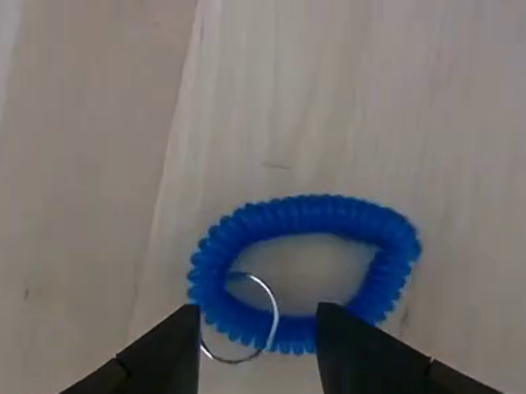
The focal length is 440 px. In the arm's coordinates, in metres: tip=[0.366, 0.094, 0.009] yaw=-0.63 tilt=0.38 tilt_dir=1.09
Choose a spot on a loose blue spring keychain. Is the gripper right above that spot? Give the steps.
Loose blue spring keychain: pixel (305, 274)
Where the gripper would land: (261, 324)
Offset right in the picture ≈ 0.013 m
Offset up in the picture ≈ 0.013 m
Picture right, in the arm's axes = (cos(yaw), sin(yaw)) = (cos(-0.63), sin(-0.63)) = (0.808, -0.589)
Picture up, in the arm's axes = (-sin(yaw), cos(yaw)) = (0.589, 0.808)
Move = offset right × picture right + offset up × picture up = 0.013 × (0.808, -0.589) + 0.013 × (0.589, 0.808) = (0.018, 0.003) m
New position = tip + move = (0.366, 0.094) + (0.018, 0.003) = (0.384, 0.097) m
Length of the move = √(0.018² + 0.003²) = 0.018 m
Lined up (within 0.02 m)? 0.018 < 0.02, so yes
